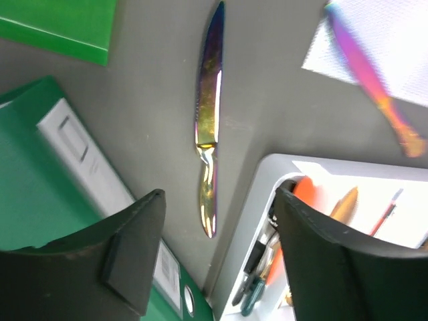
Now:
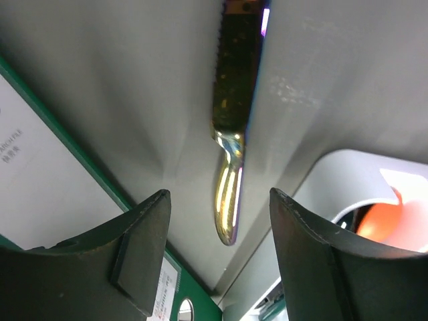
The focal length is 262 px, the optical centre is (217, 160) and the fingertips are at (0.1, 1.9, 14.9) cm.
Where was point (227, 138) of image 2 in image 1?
[205, 152]
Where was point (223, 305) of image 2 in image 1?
[211, 303]
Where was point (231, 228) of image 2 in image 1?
[212, 220]
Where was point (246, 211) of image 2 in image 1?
[221, 207]
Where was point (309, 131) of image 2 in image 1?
[251, 144]
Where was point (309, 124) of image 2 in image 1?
[249, 140]
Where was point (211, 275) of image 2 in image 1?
[199, 273]
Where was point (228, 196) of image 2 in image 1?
[209, 194]
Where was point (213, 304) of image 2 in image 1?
[205, 301]
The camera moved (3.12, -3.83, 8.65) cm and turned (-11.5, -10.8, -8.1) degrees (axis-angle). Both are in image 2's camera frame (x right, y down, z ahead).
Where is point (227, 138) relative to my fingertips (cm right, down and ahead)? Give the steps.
Same point in image 1: (205, 152)
Lens distortion: small
With the camera's turn undone = (205, 152) rotated by (11.5, 10.8, 8.1) degrees = (260, 100)
Disparity in y = 100 - 138 = -38 px
Pixels from centre = 100 - 160 = -60 px
Depth = (focal length × move down - pixels from centre × move ahead) / disparity = (262 × (-3.83) - (-60) × 8.65) / (-38) = (-1003.46 - (-519)) / (-38) = -484.46 / (-38) = 12.7 cm
Right of the camera = (x - centre x) × depth / focal length = (227 - 217) × 12.7 / 262 = 0.5 cm
Down from the camera = (y - centre y) × depth / focal length = (138 - 160) × 12.7 / 262 = -1.1 cm
Offset = (right, down, depth) - fingertips = (0.5, -1.1, 12.7) - (0.1, 1.9, 14.9) = (0.4, -3.0, -2.2) cm
Would closing now pinch that exact spot? no
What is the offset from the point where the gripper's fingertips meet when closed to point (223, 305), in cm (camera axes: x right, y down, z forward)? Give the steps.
Same point in image 1: (211, 303)
Lens distortion: small
With the camera's turn undone = (211, 303) rotated by (11.5, 10.8, 8.1) degrees = (244, 243)
Disparity in y = 243 - 305 = -62 px
Pixels from centre = 243 - 160 = 83 px
Depth = (focal length × move down - pixels from centre × move ahead) / disparity = (262 × (-3.83) - 83 × 8.65) / (-62) = (-1003.46 - 717.95) / (-62) = -1721.41 / (-62) = 27.8 cm
Right of the camera = (x - centre x) × depth / focal length = (223 - 217) × 27.8 / 262 = 0.6 cm
Down from the camera = (y - centre y) × depth / focal length = (305 - 160) × 27.8 / 262 = 15.4 cm
Offset = (right, down, depth) - fingertips = (0.6, 15.4, 27.8) - (0.1, 1.9, 14.9) = (0.5, 13.5, 12.9) cm
Would closing now pinch that exact spot? no
